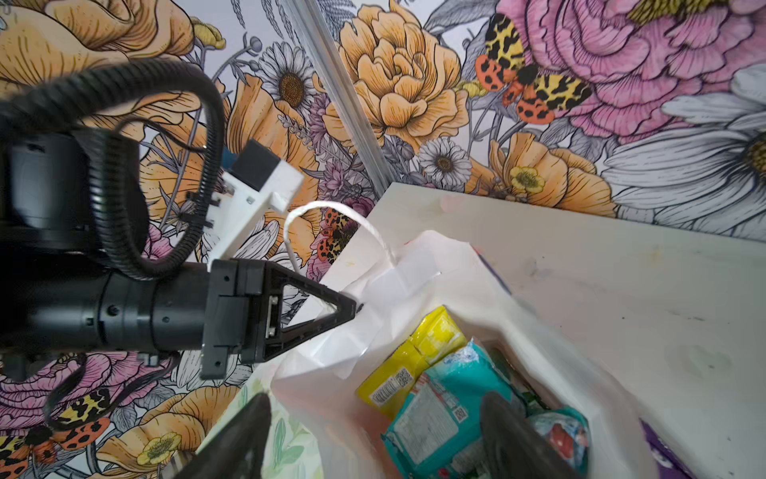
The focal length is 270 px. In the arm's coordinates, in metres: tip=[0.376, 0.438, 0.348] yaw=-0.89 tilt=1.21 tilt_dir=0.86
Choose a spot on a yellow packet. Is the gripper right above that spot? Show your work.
Yellow packet: at (437, 338)
Spot straight below the gripper: (485, 469)
Offset right in the picture ≈ -0.009 m
Offset up in the picture ≈ 0.102 m
Picture right, in the arm's axes = (cos(yaw), sin(yaw)) = (cos(-0.89), sin(-0.89)) = (0.629, -0.777)
Picture up, in the arm's axes = (-sin(yaw), cos(yaw)) = (0.777, 0.629)
Move = offset right × picture right + offset up × picture up = -0.009 × (0.629, -0.777) + 0.102 × (0.777, 0.629) = (0.074, 0.071) m
New position = tip + move = (0.376, 0.438) + (0.074, 0.071) = (0.450, 0.509) m
Distance to move = √(0.074² + 0.071²) = 0.103 m
Lined up (within 0.02 m)? 0.103 ≥ 0.02, so no
